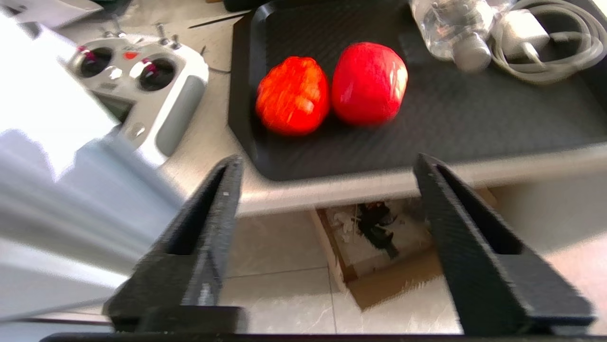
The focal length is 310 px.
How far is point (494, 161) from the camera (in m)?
0.325
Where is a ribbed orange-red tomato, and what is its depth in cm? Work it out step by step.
Location: (292, 94)
Endpoints: (289, 135), (297, 56)
Span in pixels = sqrt((297 - 289)**2 + (135 - 56)**2) = 79 px
Actual span ~ 8.9 cm
Distance = focal length * actual span / span in pixels = 310 * 8.9 / 79 = 34.9 cm
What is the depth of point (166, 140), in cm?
37.0
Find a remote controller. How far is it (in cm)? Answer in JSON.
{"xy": [138, 85], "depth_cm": 37.9}
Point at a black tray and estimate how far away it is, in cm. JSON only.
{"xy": [474, 123], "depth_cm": 34.8}
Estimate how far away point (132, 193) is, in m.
0.240
